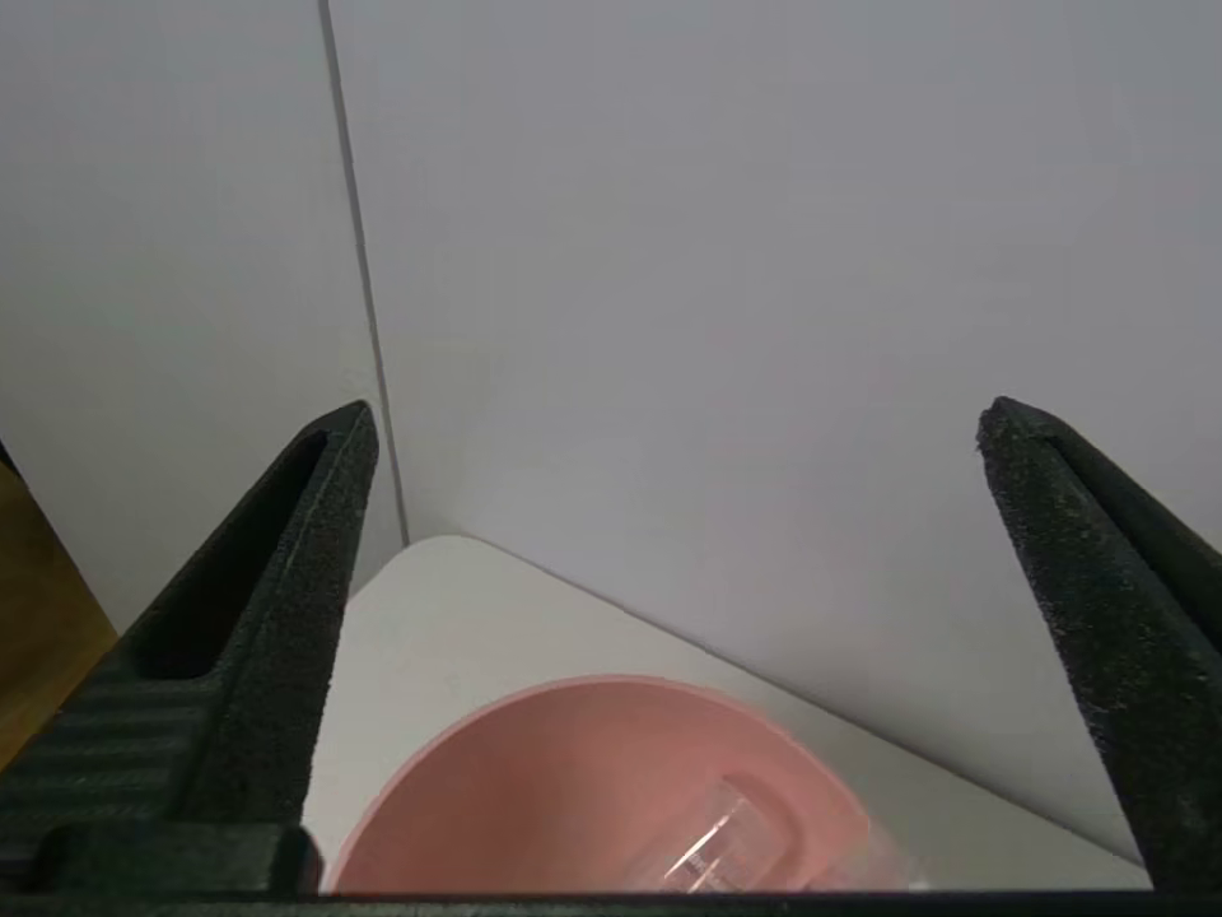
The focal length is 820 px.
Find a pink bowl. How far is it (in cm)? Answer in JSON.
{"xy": [525, 806], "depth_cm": 25.7}
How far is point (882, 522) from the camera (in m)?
0.261
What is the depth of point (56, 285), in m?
0.427
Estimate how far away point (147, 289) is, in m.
0.386
